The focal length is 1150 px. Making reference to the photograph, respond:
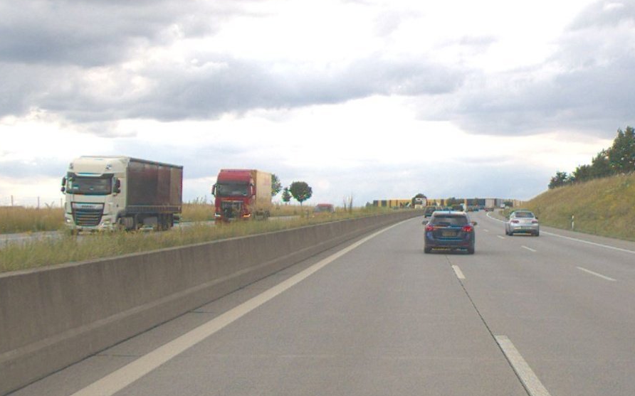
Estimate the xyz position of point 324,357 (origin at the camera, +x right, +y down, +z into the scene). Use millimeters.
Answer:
(73, 1565, 11881)

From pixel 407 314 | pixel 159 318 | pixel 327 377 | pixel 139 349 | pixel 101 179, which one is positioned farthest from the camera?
pixel 101 179

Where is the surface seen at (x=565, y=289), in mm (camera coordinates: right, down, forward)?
(4918, 1725, 22490)

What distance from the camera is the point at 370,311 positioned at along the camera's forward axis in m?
17.3

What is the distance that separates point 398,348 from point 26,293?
13.9 feet

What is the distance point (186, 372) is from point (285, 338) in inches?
114

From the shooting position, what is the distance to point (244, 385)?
10062 mm

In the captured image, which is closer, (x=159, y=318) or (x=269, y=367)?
(x=269, y=367)

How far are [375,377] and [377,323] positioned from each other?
495 centimetres

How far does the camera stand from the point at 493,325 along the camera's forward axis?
15.2 m

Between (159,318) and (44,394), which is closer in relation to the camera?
(44,394)

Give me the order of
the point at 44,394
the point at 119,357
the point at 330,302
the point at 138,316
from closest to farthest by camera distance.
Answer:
the point at 44,394 → the point at 119,357 → the point at 138,316 → the point at 330,302

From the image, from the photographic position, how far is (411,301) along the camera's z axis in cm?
1920

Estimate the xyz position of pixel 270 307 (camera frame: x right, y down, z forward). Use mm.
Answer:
(-704, 1613, 17962)

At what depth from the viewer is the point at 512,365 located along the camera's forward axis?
11.3 meters

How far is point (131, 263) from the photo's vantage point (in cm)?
1427

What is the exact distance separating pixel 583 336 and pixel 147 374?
5767mm

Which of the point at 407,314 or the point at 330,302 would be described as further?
the point at 330,302

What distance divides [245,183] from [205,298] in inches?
2463

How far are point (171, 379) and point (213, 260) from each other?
9132 millimetres

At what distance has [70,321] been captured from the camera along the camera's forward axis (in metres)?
11.6

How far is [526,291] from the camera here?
2151cm

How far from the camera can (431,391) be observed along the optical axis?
9.77m
